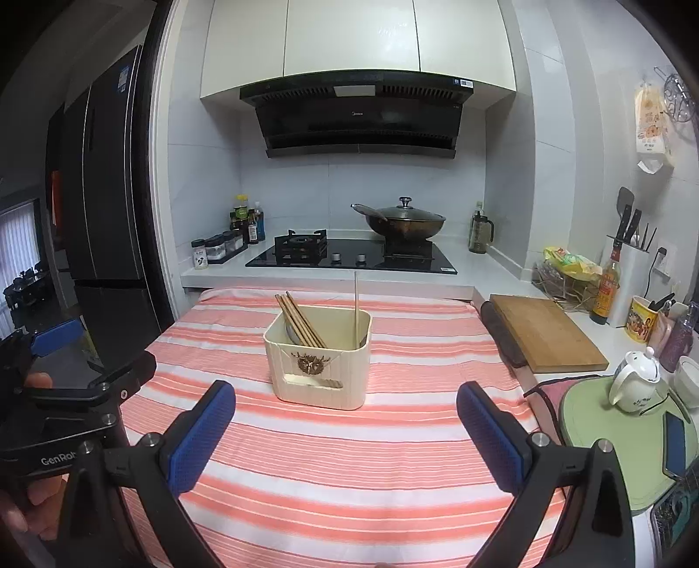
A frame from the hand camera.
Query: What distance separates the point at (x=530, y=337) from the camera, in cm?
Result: approx. 45.2 centimeters
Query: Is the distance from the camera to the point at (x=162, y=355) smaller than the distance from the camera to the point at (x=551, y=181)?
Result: yep
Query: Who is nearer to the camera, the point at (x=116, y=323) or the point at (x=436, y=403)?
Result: the point at (x=436, y=403)
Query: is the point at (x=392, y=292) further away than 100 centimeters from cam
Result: nope
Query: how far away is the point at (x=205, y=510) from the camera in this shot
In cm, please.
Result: approx. 23.0 centimeters
